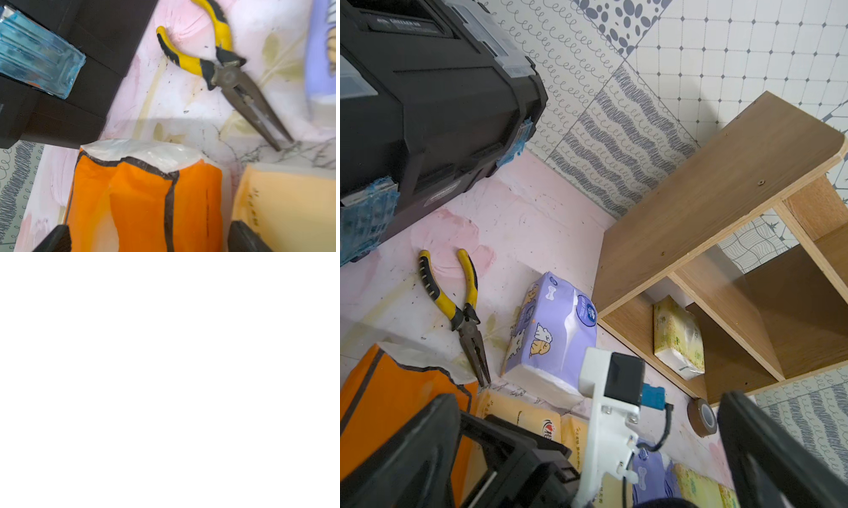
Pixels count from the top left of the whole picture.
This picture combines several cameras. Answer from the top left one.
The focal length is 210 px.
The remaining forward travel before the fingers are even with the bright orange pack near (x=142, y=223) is 7 millimetres.
